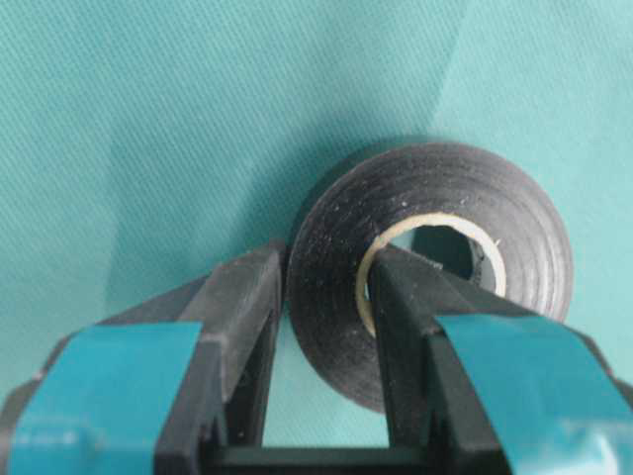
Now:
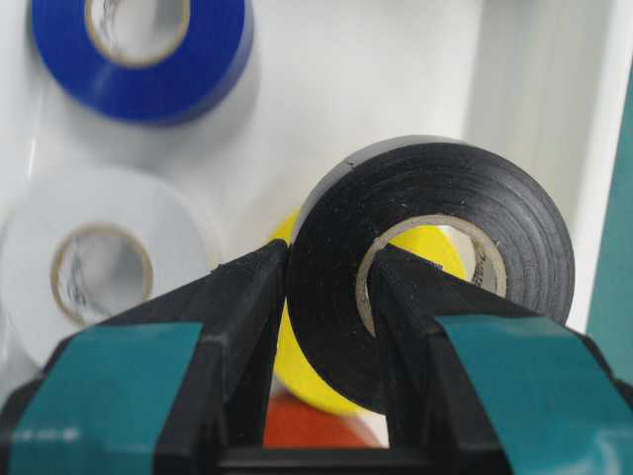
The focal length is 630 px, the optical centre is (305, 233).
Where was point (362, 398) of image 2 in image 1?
moved
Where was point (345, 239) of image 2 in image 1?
moved
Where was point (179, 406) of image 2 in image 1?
on the gripper
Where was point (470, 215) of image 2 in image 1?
moved
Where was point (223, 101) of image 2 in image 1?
out of view
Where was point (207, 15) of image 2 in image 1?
out of view
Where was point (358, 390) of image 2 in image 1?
moved
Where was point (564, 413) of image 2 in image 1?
on the gripper
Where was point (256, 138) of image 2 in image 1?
out of view
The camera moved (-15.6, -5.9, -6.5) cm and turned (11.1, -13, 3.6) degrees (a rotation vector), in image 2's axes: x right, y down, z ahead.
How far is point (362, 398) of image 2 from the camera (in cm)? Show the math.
Match in image 1: it moved, so can't triangulate
Depth by eye ≈ 14.8 cm
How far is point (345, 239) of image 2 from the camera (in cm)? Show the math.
Match in image 1: it moved, so can't triangulate
Depth by eye ≈ 13.8 cm
